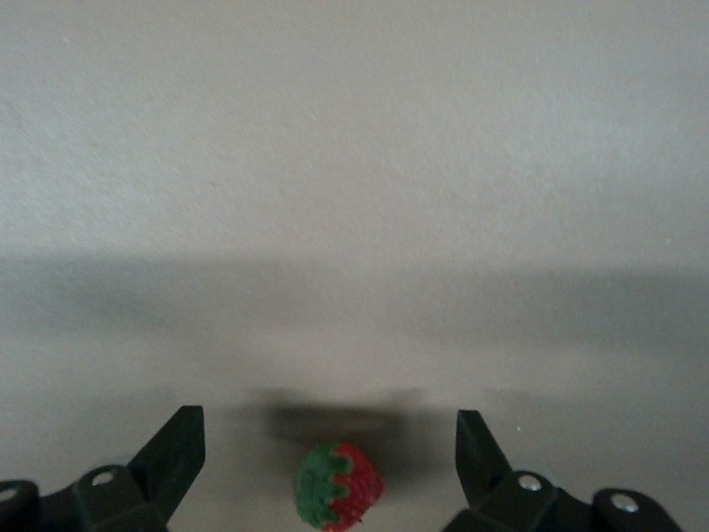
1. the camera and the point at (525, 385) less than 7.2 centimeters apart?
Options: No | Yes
No
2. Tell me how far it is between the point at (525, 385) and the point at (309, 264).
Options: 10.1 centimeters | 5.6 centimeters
10.1 centimeters
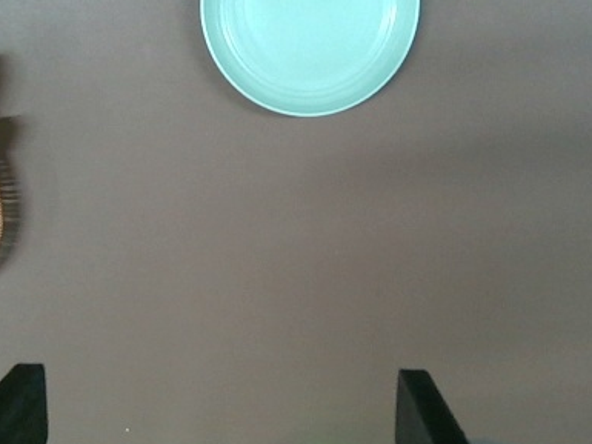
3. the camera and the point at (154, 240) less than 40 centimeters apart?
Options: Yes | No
No
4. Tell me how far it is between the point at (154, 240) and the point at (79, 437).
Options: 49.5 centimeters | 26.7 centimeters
26.7 centimeters
